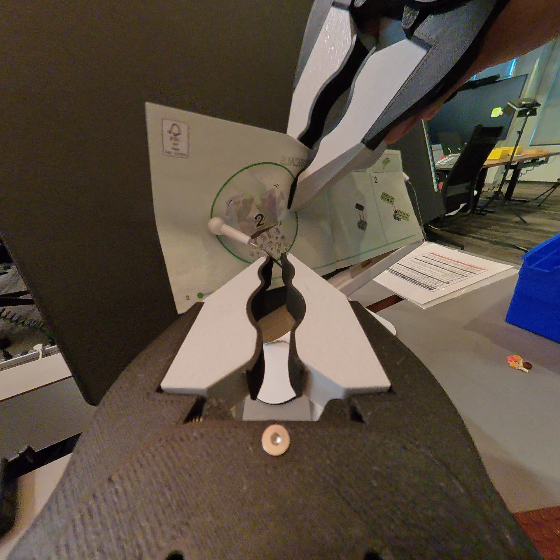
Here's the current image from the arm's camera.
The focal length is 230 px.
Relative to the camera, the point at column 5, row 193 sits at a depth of 94 mm.
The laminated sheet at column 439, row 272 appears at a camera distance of 494 mm.
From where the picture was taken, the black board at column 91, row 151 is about 110 mm away.
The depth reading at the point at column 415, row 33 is 104 mm.
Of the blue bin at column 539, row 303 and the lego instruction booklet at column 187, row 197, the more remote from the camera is the blue bin.
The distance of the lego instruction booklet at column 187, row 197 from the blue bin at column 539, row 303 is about 434 mm.
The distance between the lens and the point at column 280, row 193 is 158 mm.
